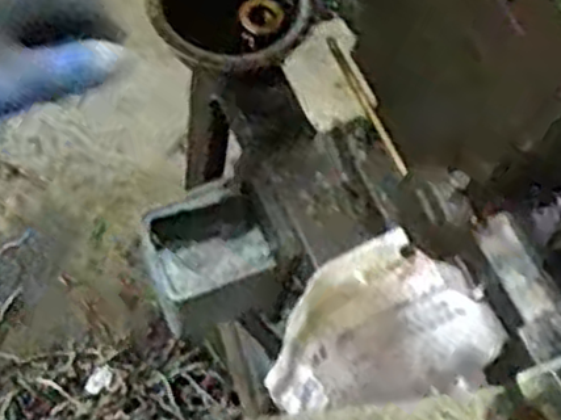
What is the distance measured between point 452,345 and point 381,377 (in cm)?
5.4

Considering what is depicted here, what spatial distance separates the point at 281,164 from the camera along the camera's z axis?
2.438ft

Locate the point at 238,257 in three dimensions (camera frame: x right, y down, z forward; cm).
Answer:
(-3.6, 3.9, 73.1)

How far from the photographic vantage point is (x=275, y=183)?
0.739 m

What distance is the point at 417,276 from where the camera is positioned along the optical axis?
0.647 metres

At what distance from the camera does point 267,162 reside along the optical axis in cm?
74.5

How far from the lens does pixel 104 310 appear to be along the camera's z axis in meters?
1.381

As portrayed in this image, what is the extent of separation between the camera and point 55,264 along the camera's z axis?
4.529ft

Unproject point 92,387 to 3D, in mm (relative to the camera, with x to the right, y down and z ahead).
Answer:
(-277, 264, 1284)

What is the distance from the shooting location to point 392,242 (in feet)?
2.156

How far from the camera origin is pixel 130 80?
58.86 inches

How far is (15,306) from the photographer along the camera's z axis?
1353 mm

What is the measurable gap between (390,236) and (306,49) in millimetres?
186

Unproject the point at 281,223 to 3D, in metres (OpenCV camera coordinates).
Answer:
(-0.002, 0.012, 0.734)
